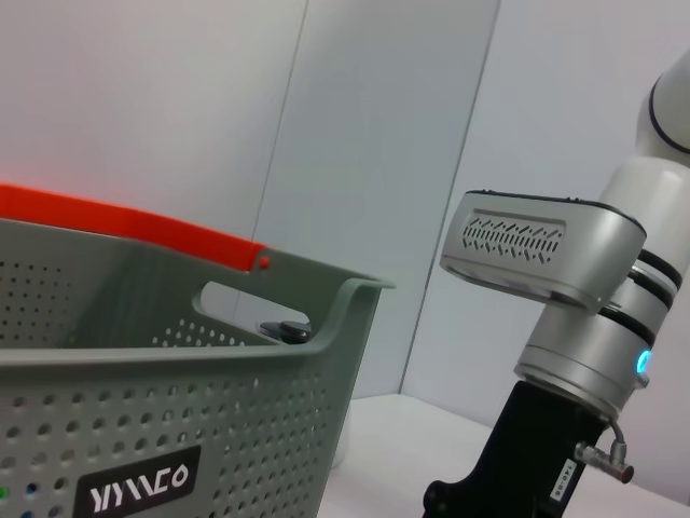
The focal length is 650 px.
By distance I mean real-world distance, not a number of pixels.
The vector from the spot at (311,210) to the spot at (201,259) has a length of 23.1 cm.
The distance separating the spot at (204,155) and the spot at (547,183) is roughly 50.6 cm.
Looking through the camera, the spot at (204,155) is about 57.7 cm away.
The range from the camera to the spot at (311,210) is 71.1 cm.
